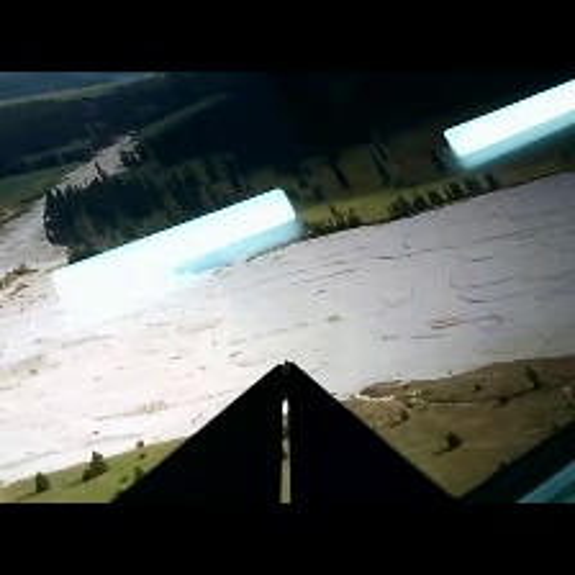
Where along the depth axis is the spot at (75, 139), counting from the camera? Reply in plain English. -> Roughly 56.0cm from the viewpoint.
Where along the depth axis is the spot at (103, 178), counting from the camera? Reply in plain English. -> Roughly 55.3cm from the viewpoint.
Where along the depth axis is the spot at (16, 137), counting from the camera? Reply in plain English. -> Roughly 54.8cm from the viewpoint.
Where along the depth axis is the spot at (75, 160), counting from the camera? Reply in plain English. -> Roughly 55.4cm from the viewpoint.
